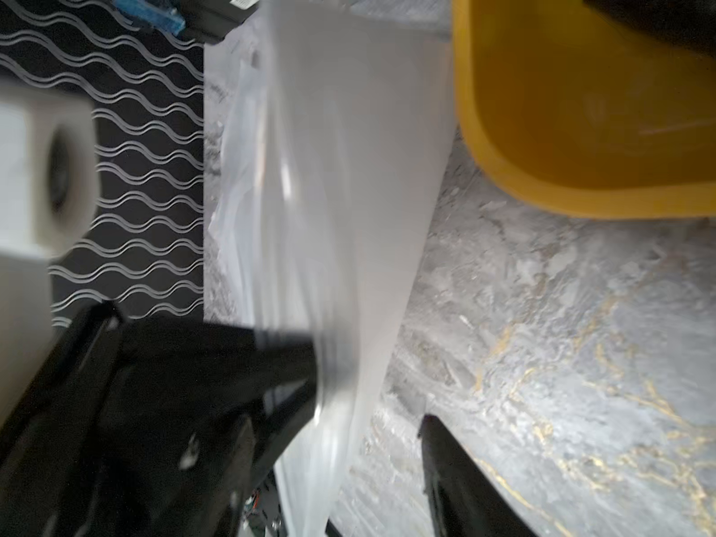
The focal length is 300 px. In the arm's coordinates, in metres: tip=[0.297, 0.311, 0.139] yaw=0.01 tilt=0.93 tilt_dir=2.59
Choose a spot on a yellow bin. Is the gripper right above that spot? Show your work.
Yellow bin: pixel (610, 124)
Going straight down, the gripper lands at: (501, 352)
Error right in the picture ≈ 0.047 m
Error up in the picture ≈ 0.111 m
Picture right, in the arm's axes = (cos(yaw), sin(yaw)) = (cos(0.01), sin(0.01)) = (1.000, 0.010)
Picture up, in the arm's axes = (-sin(yaw), cos(yaw)) = (-0.010, 1.000)
Move = error right × picture right + error up × picture up = 0.047 × (1.000, 0.010) + 0.111 × (-0.010, 1.000) = (0.046, 0.111) m
New position = tip + move = (0.297, 0.311) + (0.046, 0.111) = (0.343, 0.422) m
Length of the move = √(0.046² + 0.111²) = 0.120 m
Lined up (within 0.02 m)? 0.120 ≥ 0.02, so no
